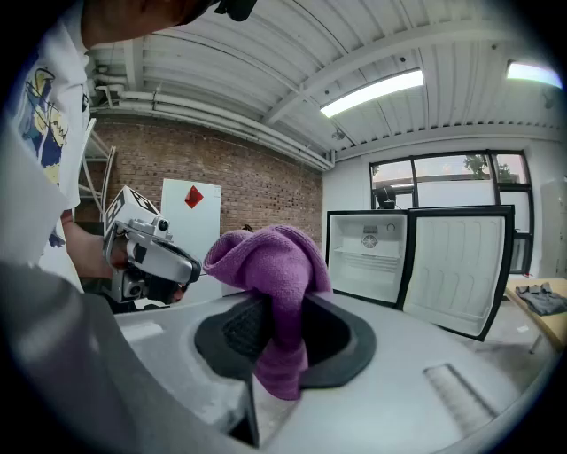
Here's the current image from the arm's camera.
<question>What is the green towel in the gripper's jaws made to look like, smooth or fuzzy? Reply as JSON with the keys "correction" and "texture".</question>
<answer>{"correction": "The towel is purple, not green.", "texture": "fuzzy"}</answer>
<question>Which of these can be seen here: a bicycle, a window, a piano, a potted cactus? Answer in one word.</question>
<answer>Window</answer>
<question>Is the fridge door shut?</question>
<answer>No, the fridge door is standing open.</answer>
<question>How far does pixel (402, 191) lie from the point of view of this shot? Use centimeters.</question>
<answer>Pixel (402, 191) sits about 211.2 cm away.</answer>
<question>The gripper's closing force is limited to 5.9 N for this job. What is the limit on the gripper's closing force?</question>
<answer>The closing force is limited to 5.9 N.</answer>
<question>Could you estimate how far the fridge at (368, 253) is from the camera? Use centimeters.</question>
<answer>Roughly 70.8 cm.</answer>
